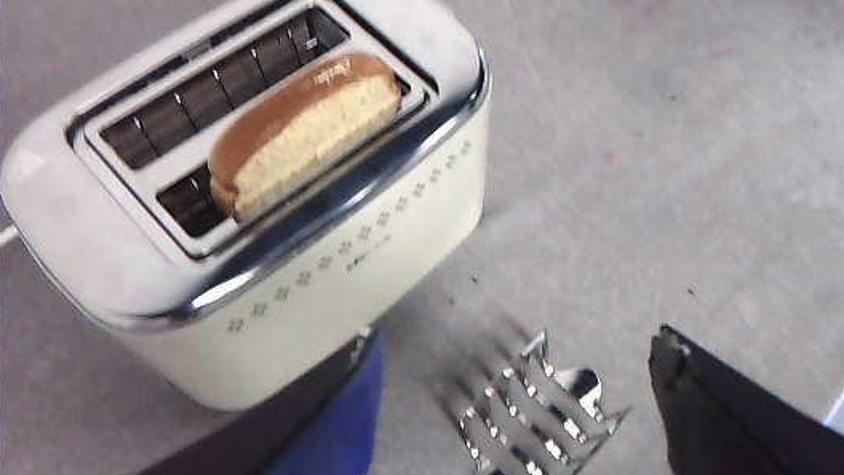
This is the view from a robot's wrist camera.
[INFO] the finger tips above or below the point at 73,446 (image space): above
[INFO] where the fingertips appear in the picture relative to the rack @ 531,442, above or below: above
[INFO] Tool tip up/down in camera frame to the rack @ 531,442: down
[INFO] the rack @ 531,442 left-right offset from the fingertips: right 0.009 metres
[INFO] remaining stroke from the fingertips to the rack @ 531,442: 0.292 metres
